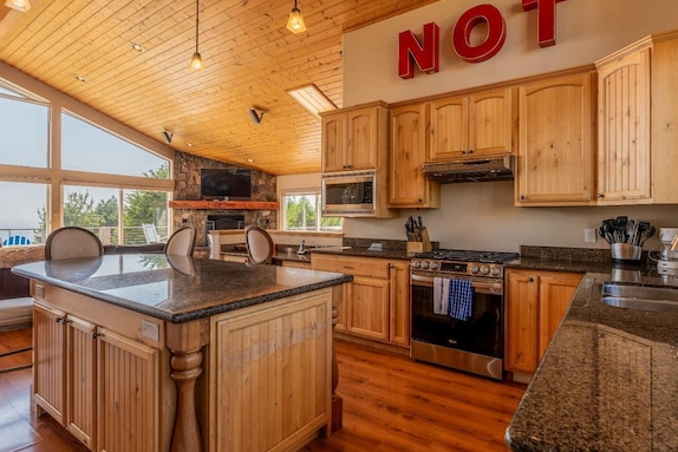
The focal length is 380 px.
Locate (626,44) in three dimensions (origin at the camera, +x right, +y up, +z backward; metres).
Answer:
(2.18, 1.37, -2.86)

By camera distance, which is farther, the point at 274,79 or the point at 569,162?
the point at 274,79

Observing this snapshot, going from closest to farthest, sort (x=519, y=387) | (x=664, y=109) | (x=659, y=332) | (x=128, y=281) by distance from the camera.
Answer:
(x=659, y=332)
(x=128, y=281)
(x=664, y=109)
(x=519, y=387)

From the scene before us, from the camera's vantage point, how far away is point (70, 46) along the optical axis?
5545mm

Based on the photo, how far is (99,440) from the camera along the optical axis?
182 centimetres

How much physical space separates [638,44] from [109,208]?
908cm

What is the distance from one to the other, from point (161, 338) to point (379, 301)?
7.60 ft

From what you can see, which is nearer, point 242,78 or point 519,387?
point 519,387

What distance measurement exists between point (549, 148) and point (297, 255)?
2.93 metres

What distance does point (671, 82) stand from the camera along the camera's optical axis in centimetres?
234

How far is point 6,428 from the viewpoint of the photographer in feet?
7.49

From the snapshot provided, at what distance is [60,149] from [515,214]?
819 centimetres

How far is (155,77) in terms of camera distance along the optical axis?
5.88 m

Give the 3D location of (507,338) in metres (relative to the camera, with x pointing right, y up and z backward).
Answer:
(1.29, -0.86, -2.90)

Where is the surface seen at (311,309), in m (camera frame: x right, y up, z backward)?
(-0.14, -0.44, -2.01)

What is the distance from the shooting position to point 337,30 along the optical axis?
436cm

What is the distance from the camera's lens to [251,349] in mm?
1696

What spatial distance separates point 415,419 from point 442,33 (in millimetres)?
3414

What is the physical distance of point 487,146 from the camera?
126 inches

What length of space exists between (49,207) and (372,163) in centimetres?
687

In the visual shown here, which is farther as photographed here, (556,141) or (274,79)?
(274,79)

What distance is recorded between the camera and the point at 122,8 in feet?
14.5

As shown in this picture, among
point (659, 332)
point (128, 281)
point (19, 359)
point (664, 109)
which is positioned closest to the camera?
point (659, 332)
